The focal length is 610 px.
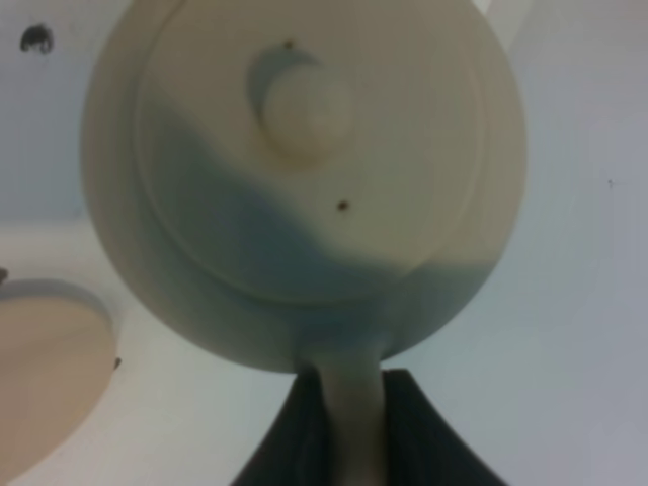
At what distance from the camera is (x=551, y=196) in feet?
1.283

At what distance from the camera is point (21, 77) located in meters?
0.193

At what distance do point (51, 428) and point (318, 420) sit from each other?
23.4 cm

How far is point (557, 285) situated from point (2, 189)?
1.072 feet

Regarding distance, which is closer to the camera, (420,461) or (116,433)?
(420,461)

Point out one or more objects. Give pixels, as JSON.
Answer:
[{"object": "brown teapot", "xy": [305, 182]}]

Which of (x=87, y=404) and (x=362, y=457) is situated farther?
(x=87, y=404)

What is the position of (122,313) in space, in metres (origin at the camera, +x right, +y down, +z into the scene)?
(-0.096, 0.032, 0.293)

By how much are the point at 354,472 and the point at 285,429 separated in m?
0.015

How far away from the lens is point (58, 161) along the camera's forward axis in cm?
22.0

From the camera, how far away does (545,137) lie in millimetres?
385

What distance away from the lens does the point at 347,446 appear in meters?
0.101

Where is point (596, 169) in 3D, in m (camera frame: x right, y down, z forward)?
(0.162, -0.045, 0.373)

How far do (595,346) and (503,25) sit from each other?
0.709ft

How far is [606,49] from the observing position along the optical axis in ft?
1.171

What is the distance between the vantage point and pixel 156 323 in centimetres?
31.8

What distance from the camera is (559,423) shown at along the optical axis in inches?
17.40

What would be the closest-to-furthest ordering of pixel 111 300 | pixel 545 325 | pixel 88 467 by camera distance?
pixel 111 300 < pixel 88 467 < pixel 545 325
